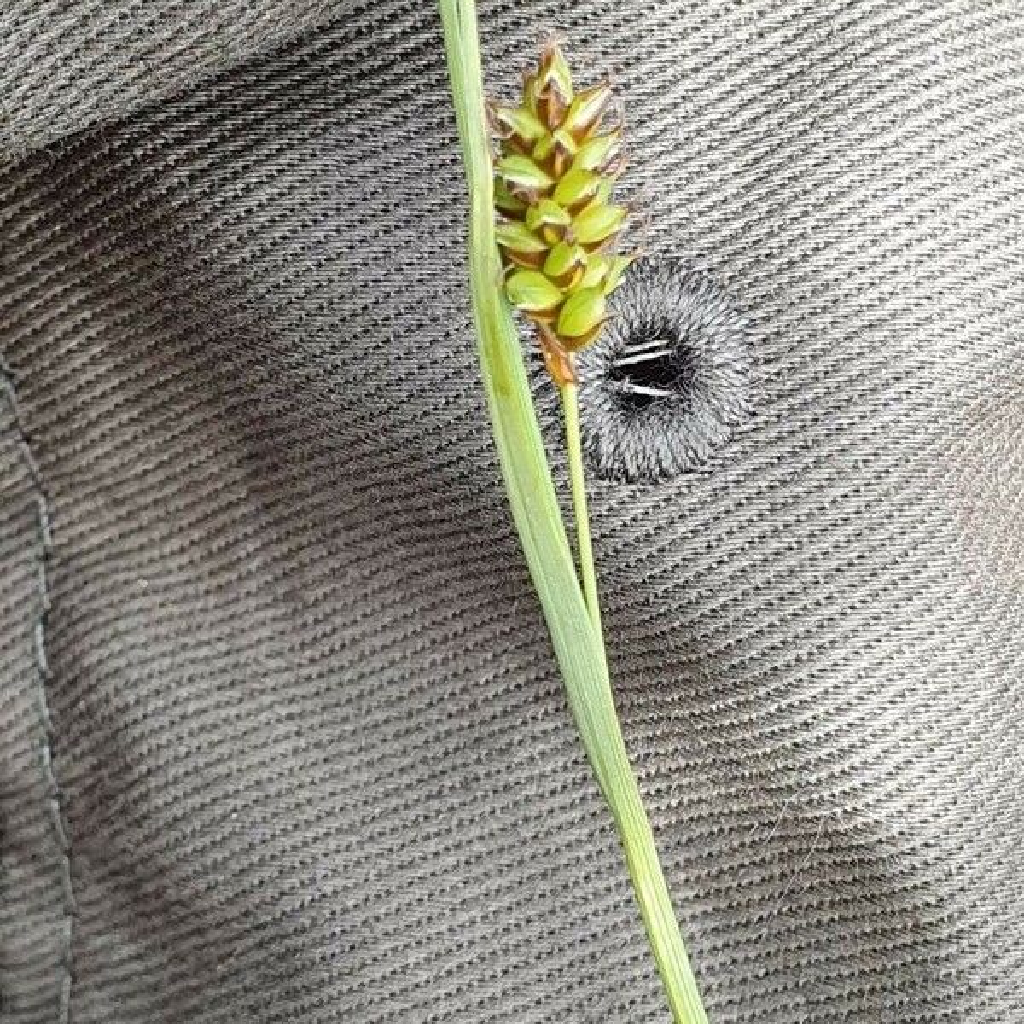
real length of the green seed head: 1.4 cm
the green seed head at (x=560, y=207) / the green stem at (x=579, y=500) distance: 1.2 cm
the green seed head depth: 8.3 cm
